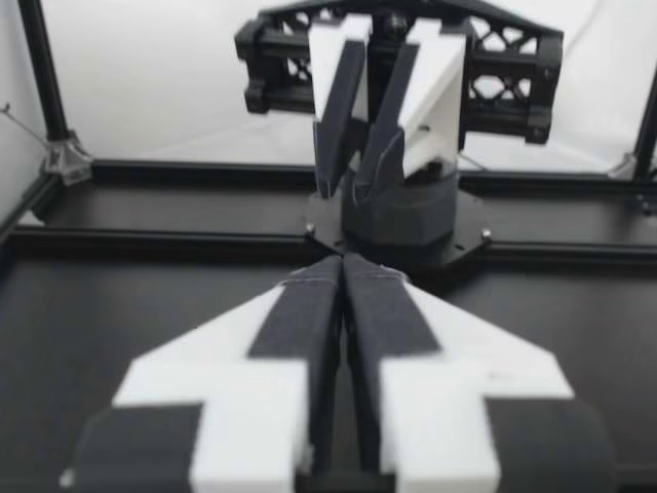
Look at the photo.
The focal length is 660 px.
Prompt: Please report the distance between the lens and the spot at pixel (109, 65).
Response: Approximately 0.805 m.

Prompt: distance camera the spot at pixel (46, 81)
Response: Approximately 0.773 m.

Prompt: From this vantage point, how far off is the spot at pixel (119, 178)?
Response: Approximately 0.827 m.

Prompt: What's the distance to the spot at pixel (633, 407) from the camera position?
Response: Approximately 0.528 m.

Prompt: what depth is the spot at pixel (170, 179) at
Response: Approximately 0.827 m.

